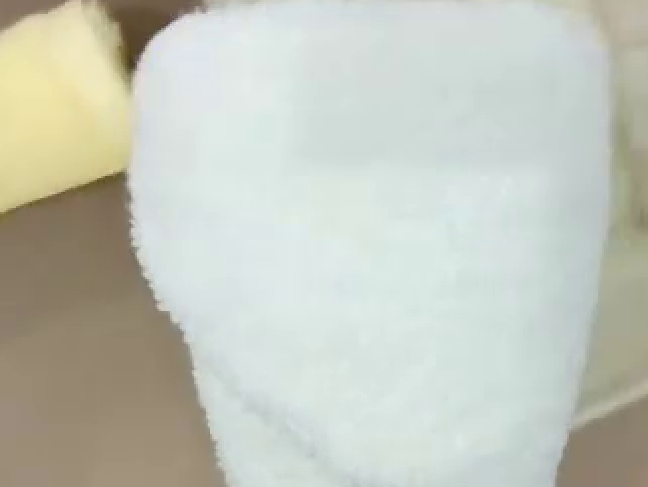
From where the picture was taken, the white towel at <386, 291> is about 0.087 m away.
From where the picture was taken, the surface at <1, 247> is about 0.352 m away.
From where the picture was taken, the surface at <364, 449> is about 0.094 m away.
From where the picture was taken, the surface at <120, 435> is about 0.384 m away.
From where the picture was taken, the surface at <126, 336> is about 0.373 m away.
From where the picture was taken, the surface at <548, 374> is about 0.093 m away.
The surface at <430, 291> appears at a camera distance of 0.087 m.
